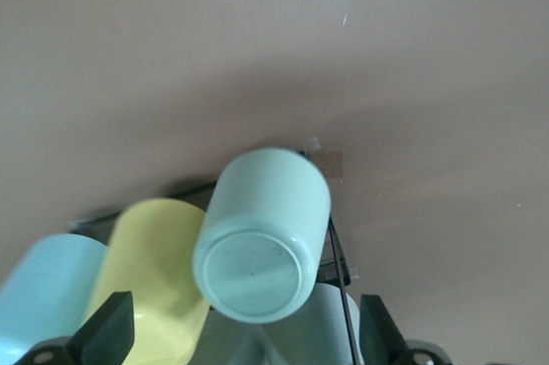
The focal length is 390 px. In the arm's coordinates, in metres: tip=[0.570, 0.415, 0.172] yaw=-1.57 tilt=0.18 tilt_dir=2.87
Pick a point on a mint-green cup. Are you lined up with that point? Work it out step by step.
Mint-green cup: pixel (263, 231)
Where the gripper would land: (253, 285)
Offset right in the picture ~ 0.006 m
Offset up in the picture ~ 0.027 m
Picture right, in the arm's axes = (cos(yaw), sin(yaw)) = (cos(-1.57), sin(-1.57)) = (0.001, -1.000)
Picture up, in the arm's axes = (-sin(yaw), cos(yaw)) = (1.000, 0.001)
Move = offset right * picture right + offset up * picture up = 0.006 * (0.001, -1.000) + 0.027 * (1.000, 0.001) = (0.027, -0.006) m
Goal = tip + move = (0.570, 0.415) + (0.027, -0.006) = (0.597, 0.409) m
Length of the move = sqrt(0.027**2 + (-0.006)**2) = 0.028 m
Lined up (within 0.02 m)? 0.028 >= 0.02, so no
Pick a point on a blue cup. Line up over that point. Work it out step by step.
Blue cup: pixel (40, 304)
Where the gripper would land: (253, 285)
Offset right in the picture ~ -0.126 m
Offset up in the picture ~ -0.035 m
Picture right, in the arm's axes = (cos(yaw), sin(yaw)) = (cos(-1.57), sin(-1.57)) = (0.001, -1.000)
Picture up, in the arm's axes = (-sin(yaw), cos(yaw)) = (1.000, 0.001)
Move = offset right * picture right + offset up * picture up = -0.126 * (0.001, -1.000) + (-0.035) * (1.000, 0.001) = (-0.035, 0.126) m
Goal = tip + move = (0.570, 0.415) + (-0.035, 0.126) = (0.535, 0.541) m
Length of the move = sqrt((-0.035)**2 + 0.126**2) = 0.131 m
Lined up already (within 0.02 m)? 0.131 >= 0.02, so no
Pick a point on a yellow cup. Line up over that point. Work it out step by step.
Yellow cup: pixel (148, 258)
Where the gripper would land: (253, 285)
Offset right in the picture ~ -0.059 m
Offset up in the picture ~ -0.004 m
Picture right, in the arm's axes = (cos(yaw), sin(yaw)) = (cos(-1.57), sin(-1.57)) = (0.001, -1.000)
Picture up, in the arm's axes = (-sin(yaw), cos(yaw)) = (1.000, 0.001)
Move = offset right * picture right + offset up * picture up = -0.059 * (0.001, -1.000) + (-0.004) * (1.000, 0.001) = (-0.004, 0.059) m
Goal = tip + move = (0.570, 0.415) + (-0.004, 0.059) = (0.566, 0.474) m
Length of the move = sqrt((-0.004)**2 + 0.059**2) = 0.059 m
Lined up already (within 0.02 m)? 0.059 >= 0.02, so no
